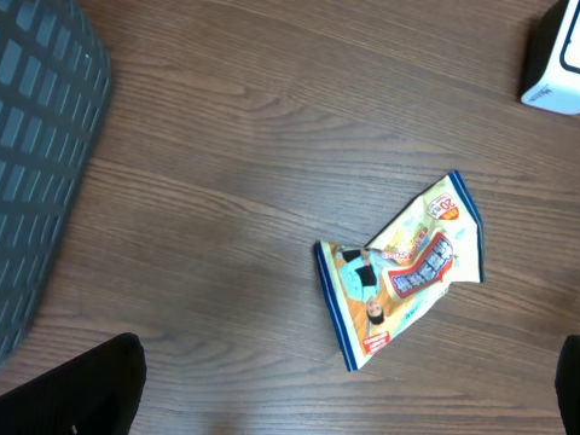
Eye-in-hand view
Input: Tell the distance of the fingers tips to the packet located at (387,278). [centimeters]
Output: about 32.5 cm
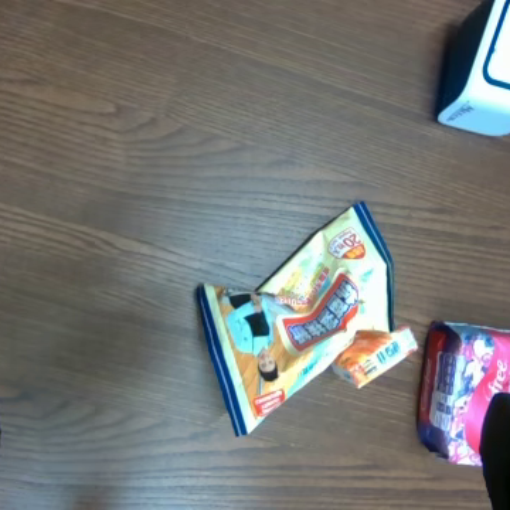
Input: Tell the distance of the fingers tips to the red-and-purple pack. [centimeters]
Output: about 42.7 cm
